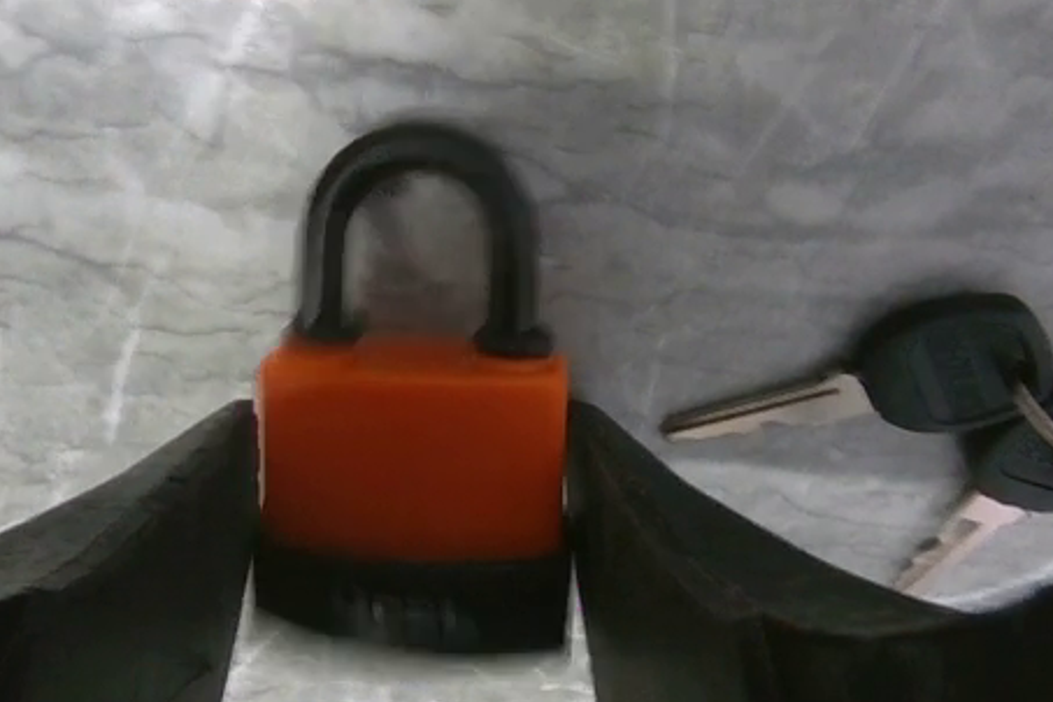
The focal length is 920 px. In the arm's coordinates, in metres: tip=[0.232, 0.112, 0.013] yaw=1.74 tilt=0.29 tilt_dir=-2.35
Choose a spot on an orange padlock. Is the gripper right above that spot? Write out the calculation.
Orange padlock: pixel (412, 447)
Where the gripper would land: (412, 417)
Offset right in the picture ~ 0.005 m
Offset up in the picture ~ 0.014 m, after correcting for the viewing angle (in raw pixels, the point is below the landing spot)
Picture right, in the arm's axes = (cos(yaw), sin(yaw)) = (cos(1.74), sin(1.74)) = (-0.168, 0.986)
Picture up, in the arm's axes = (-sin(yaw), cos(yaw)) = (-0.986, -0.168)
Move = offset right * picture right + offset up * picture up = 0.005 * (-0.168, 0.986) + 0.014 * (-0.986, -0.168) = (-0.015, 0.003) m
Target = tip + move = (0.232, 0.112) + (-0.015, 0.003) = (0.217, 0.115) m
Length of the move = sqrt((-0.015)**2 + 0.003**2) = 0.015 m
Lined up (within 0.02 m)? 0.015 < 0.02, so yes
